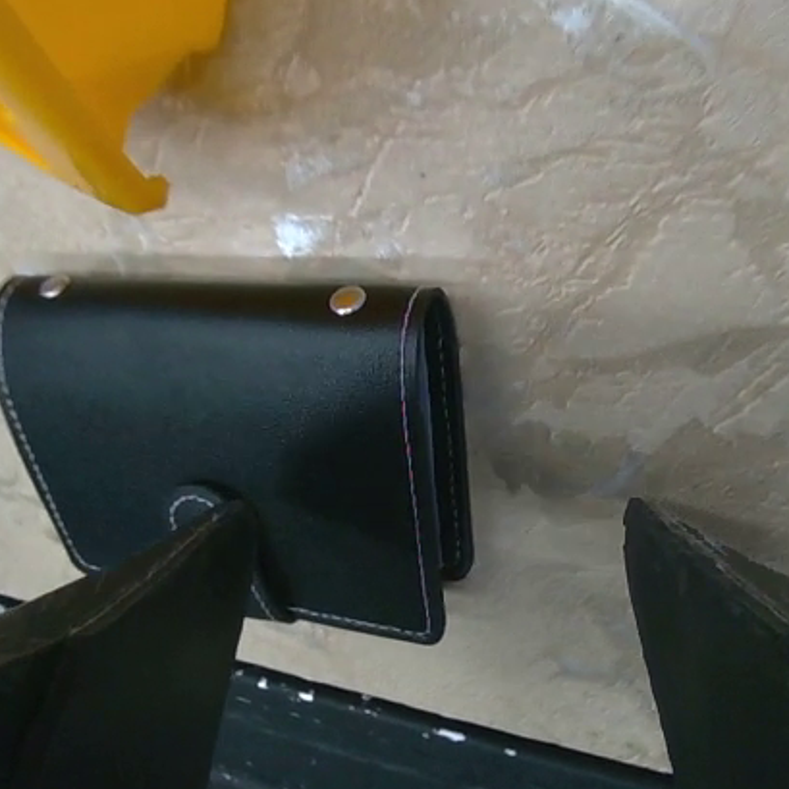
Operator: If this image were split down the middle into two tiles, which tile would lack the part of the yellow bin at pixel <39, 49>, right or left?
Robot: right
Operator: Is the claim 'the yellow bin at pixel <39, 49> is not on the left side of the photo' correct?
Robot: no
